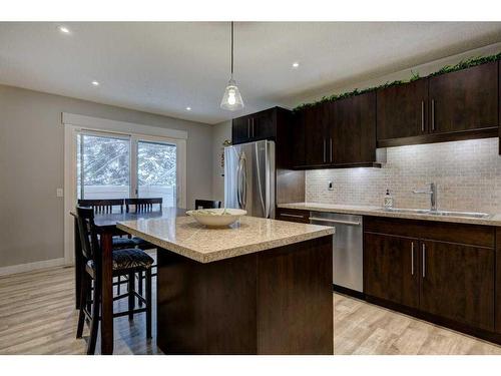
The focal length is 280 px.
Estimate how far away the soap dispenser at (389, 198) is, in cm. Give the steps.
Edges: (388, 188), (387, 209)
Real size ≈ 22.4 cm
Size in pixels = sqrt((388 - 387)^2 + (209 - 188)^2) = 21 px
Distance = focal length * real size / size in pixels = 280 * 22.4 / 21 = 298.7 cm
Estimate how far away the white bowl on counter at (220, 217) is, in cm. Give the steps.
Edges: (187, 214), (246, 212)
Real size ≈ 36.2 cm
Size in pixels = sqrt((246 - 187)^2 + (214 - 212)^2) = 59 px
Distance = focal length * real size / size in pixels = 280 * 36.2 / 59 = 171.8 cm
